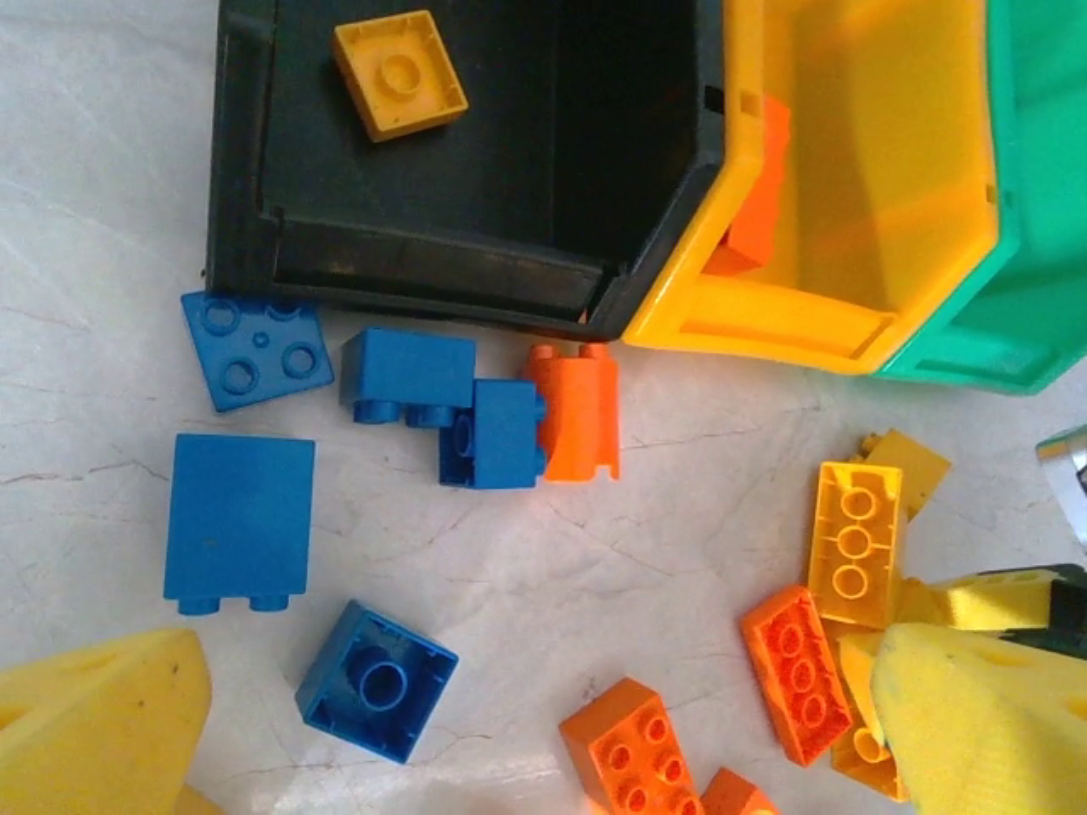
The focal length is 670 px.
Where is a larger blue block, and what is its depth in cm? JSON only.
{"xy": [262, 352], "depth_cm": 17.4}
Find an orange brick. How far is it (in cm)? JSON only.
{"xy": [620, 739], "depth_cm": 21.7}
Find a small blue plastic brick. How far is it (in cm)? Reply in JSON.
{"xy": [371, 688], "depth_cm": 18.2}
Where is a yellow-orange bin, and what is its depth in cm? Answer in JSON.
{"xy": [889, 191], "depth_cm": 25.4}
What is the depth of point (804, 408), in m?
0.292
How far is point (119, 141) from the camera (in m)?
0.180
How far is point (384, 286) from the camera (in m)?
0.177
